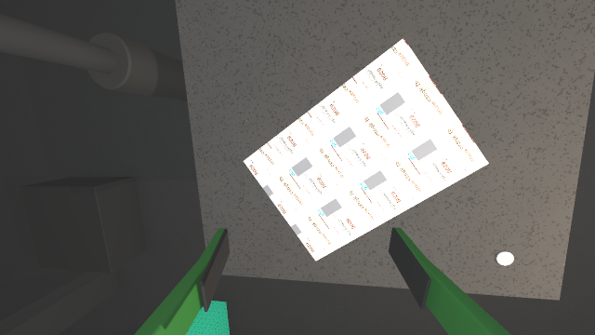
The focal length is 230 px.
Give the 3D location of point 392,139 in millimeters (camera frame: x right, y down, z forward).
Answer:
(140, -42, 343)

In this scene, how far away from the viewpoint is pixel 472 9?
299 millimetres

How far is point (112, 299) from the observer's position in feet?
4.860

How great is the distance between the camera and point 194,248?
1301mm

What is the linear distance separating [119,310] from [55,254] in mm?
557

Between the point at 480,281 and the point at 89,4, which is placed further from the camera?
the point at 89,4

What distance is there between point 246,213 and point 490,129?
38.5 centimetres

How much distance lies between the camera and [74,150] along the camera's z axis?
1334 mm

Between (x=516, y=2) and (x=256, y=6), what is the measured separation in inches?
13.33

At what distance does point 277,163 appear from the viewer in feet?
1.253

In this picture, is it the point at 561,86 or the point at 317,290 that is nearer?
the point at 561,86

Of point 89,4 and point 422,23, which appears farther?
point 89,4

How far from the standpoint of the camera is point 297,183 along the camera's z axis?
0.381 m

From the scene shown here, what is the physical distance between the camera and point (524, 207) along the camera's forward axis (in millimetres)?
327

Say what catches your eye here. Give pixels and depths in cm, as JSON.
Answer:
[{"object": "coin", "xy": [505, 258], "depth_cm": 34.2}]

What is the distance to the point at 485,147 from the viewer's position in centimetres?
32.3

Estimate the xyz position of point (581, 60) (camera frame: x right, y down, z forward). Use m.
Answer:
(0.349, -0.132, 0.288)

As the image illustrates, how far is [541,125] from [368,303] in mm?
1133
